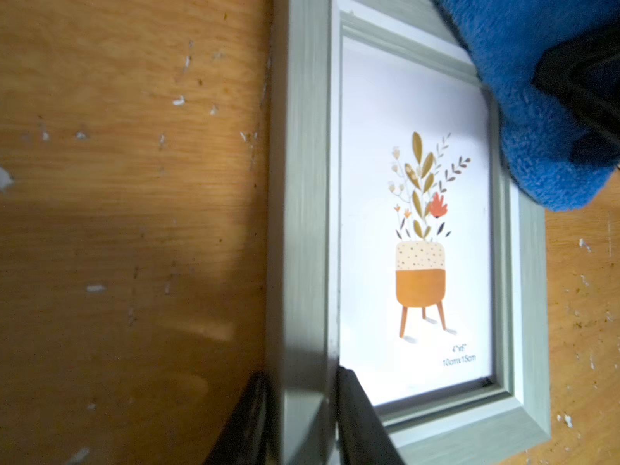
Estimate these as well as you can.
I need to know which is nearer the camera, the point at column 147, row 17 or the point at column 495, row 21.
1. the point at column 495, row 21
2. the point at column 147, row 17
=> 2.
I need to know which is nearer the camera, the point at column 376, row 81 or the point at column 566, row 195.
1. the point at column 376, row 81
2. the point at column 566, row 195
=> 1.
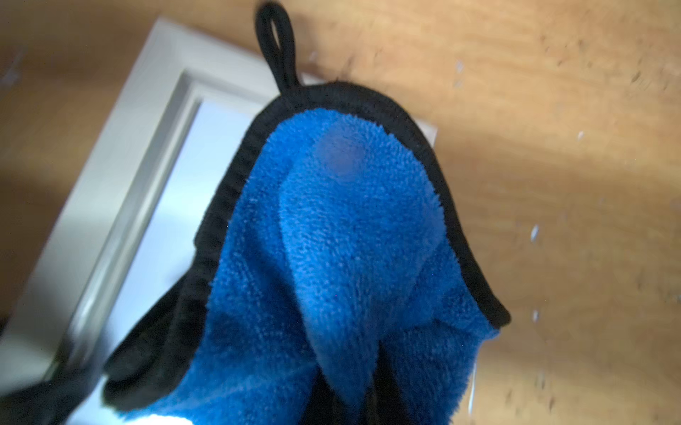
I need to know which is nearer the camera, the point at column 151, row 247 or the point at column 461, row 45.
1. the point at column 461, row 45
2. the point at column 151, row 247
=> 2.
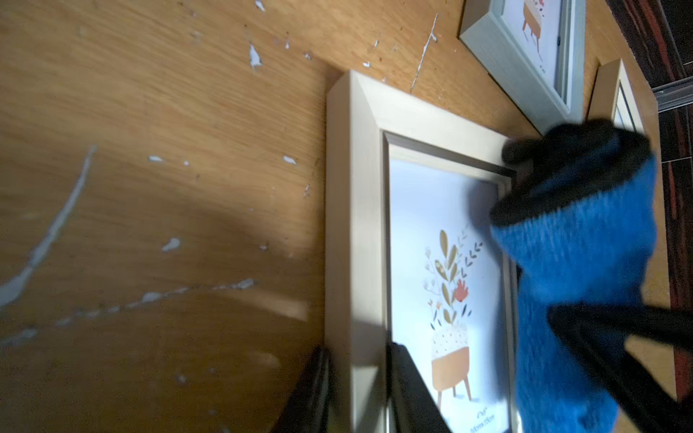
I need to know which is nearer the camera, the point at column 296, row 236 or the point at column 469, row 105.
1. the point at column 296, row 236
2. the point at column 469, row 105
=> 1.
